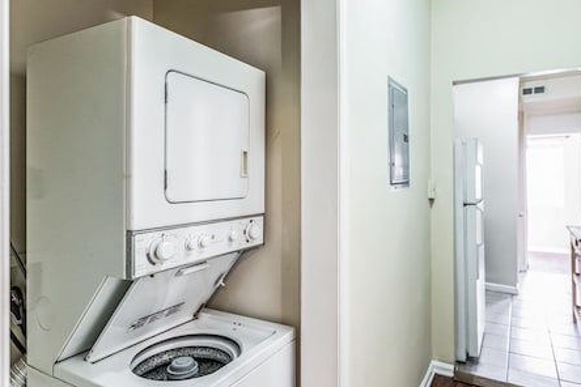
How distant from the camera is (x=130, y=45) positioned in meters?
1.06

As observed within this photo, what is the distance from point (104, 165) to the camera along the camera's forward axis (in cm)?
112

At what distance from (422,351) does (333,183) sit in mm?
1755

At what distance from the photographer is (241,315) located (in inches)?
67.1

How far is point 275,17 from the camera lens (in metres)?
1.58

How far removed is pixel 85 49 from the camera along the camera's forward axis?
45.6 inches

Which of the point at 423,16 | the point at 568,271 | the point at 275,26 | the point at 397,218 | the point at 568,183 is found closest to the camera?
the point at 275,26

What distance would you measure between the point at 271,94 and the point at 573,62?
1.99 m

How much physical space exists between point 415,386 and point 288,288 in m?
1.37

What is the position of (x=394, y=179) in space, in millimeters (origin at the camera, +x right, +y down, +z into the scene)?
(544, -73, 1898)

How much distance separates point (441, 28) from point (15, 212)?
9.04ft

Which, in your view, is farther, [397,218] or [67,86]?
[397,218]

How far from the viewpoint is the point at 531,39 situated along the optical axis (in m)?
2.33

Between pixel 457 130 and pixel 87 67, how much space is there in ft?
14.5

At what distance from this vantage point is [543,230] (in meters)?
7.21

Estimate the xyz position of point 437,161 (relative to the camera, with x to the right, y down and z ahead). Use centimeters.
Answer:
(110, -24, 269)

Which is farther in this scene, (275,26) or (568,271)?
(568,271)

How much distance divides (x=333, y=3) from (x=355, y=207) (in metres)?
0.77

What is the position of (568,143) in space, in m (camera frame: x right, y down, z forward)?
(5.38, -0.98, 6.84)

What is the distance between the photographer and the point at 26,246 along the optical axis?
1.40m

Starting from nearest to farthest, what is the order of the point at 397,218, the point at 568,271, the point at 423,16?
the point at 397,218
the point at 423,16
the point at 568,271

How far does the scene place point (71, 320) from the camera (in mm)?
1253

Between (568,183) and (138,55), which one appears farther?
(568,183)
